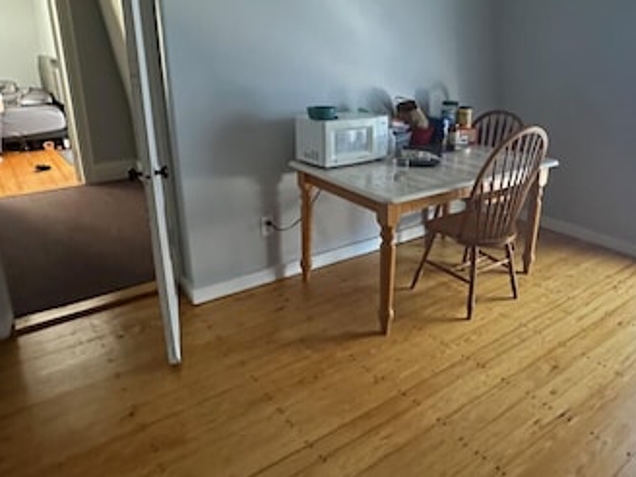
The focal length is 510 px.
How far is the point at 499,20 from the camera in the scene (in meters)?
3.43

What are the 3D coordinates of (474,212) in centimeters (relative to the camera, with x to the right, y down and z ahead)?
(77, -14, 239)

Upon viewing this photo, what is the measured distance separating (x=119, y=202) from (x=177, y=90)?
7.80ft

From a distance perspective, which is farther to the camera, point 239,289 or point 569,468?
point 239,289

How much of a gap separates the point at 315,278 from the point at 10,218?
2629mm

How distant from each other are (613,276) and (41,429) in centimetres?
290

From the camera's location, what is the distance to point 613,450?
1.70 m

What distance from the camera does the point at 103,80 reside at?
4.97 m

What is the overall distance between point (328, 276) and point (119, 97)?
3288 millimetres

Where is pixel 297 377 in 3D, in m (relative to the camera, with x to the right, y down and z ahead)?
(-0.07, 0.56, 2.17)

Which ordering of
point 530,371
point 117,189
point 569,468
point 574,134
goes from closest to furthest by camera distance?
point 569,468
point 530,371
point 574,134
point 117,189

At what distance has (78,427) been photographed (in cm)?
197

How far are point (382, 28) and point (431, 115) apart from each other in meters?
0.70

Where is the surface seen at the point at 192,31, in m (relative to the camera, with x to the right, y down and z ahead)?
(-0.56, -0.97, 2.35)

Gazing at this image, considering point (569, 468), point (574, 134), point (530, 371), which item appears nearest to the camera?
point (569, 468)

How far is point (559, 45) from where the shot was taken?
313 centimetres

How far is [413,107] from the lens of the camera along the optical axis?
2.96m

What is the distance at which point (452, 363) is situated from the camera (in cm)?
219

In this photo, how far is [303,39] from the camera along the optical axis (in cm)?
265

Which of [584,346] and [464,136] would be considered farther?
[464,136]

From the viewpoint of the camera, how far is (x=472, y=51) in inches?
133

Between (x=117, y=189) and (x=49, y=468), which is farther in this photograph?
(x=117, y=189)

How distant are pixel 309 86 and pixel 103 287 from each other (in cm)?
161
